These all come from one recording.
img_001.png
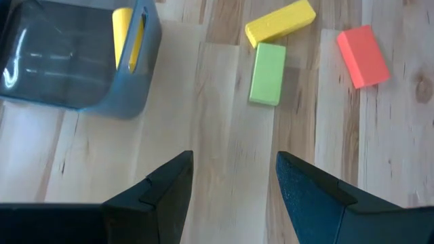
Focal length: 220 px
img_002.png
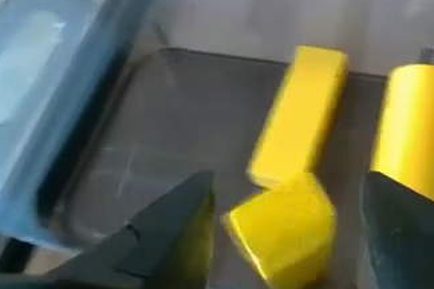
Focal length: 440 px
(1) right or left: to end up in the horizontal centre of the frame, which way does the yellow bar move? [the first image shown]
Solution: left
